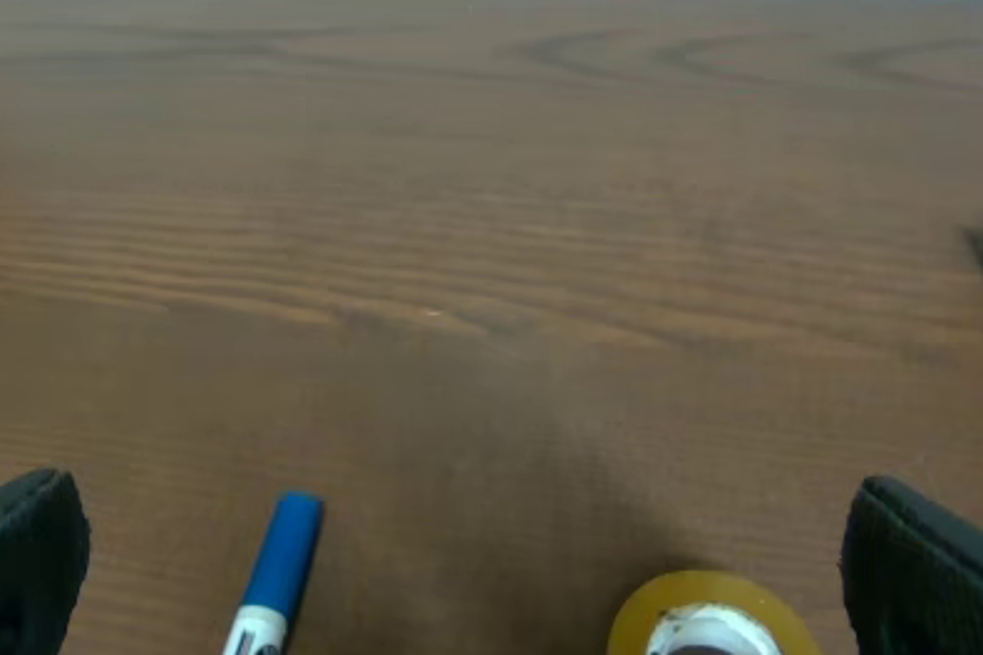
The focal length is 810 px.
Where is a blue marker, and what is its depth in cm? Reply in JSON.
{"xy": [266, 614], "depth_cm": 22.5}
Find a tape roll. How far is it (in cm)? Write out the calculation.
Location: (708, 609)
Edges: (614, 625), (805, 625)
Size in pixels = 805 − 614 = 191 px
Actual size ≈ 5.0 cm
Distance from the camera = focal length × actual size ÷ size in pixels = 810 × 5.0 ÷ 191 = 21.2 cm
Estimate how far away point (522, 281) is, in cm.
34.9
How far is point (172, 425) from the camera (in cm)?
29.7
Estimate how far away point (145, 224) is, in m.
0.392
